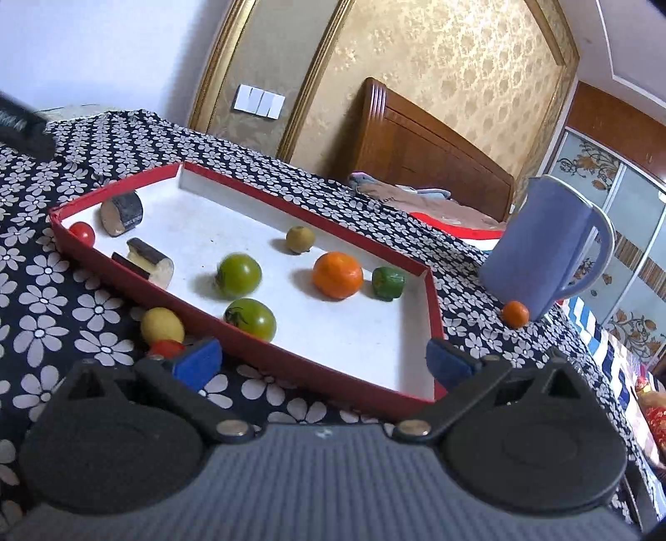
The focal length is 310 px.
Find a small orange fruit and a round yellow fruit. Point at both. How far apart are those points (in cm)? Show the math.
Small orange fruit: pixel (336, 273), depth: about 26.4 cm
Round yellow fruit: pixel (160, 323), depth: about 15.8 cm
Offset in the image plane: about 10.7 cm
Depth offset = 26.4 - 15.8 = 10.6 cm
Distance = sqrt(offset in the image plane^2 + depth offset^2) = sqrt(10.7^2 + 10.6^2) = 15.1 cm
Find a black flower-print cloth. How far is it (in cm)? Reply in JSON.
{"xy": [58, 316], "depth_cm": 14.0}
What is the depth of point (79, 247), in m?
0.168
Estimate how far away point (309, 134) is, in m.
1.172
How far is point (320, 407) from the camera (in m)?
0.178
